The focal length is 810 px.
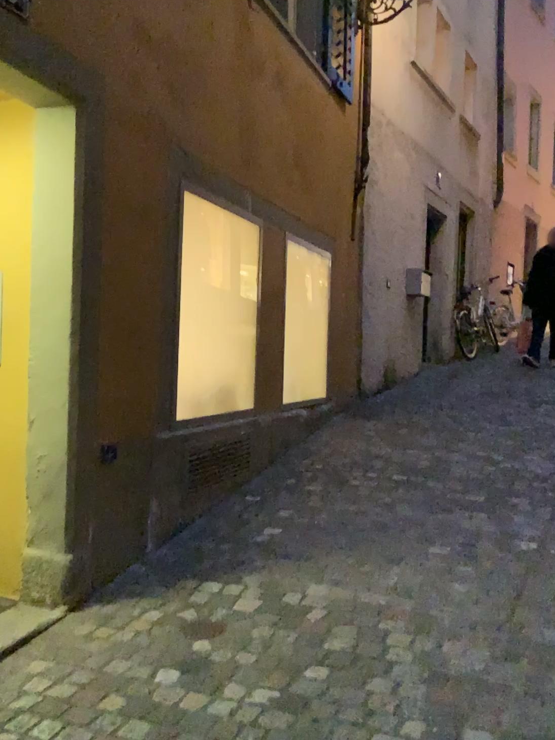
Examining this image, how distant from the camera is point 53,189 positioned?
10.3 ft

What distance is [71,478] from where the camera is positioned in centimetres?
313

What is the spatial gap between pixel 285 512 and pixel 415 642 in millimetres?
1529

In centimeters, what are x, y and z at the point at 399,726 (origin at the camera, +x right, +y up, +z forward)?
(33, -97, 221)

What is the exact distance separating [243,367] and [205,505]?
3.24 feet

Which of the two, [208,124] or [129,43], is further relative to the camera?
[208,124]

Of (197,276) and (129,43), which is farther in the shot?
(197,276)

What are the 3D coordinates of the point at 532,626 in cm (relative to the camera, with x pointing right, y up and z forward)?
(88, -88, 282)

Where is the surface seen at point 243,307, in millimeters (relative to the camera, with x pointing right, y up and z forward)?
(-207, 381, 4892)

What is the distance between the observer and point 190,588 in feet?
10.6

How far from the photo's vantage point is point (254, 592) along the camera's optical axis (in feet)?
10.4

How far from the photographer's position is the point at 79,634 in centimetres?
285

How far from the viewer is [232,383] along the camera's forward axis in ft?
15.7

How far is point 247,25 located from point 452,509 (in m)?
2.98

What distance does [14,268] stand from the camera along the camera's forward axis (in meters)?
3.27

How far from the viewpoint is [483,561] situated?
11.3ft

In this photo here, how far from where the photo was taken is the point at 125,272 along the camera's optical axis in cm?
343

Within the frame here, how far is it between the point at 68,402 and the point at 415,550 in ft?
5.38

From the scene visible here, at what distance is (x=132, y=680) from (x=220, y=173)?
2.80 meters

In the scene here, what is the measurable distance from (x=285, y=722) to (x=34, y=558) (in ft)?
4.56
